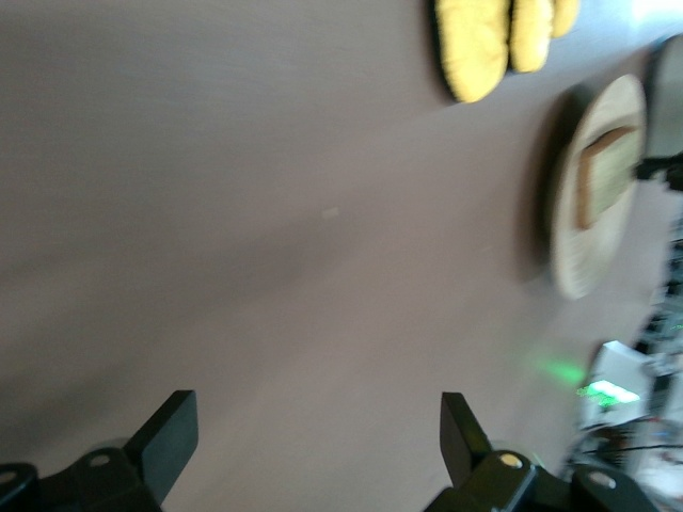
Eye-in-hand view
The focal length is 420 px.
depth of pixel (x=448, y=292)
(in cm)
40.7 cm
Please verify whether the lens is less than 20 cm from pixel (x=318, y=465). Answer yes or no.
no
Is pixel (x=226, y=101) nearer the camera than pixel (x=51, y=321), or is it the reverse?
pixel (x=51, y=321)
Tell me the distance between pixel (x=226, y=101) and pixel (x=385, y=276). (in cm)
17.9 cm
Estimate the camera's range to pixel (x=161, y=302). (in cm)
20.5 cm
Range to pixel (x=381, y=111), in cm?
28.6 cm
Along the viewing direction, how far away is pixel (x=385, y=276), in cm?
33.0 cm
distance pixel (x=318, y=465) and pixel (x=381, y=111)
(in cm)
27.0 cm
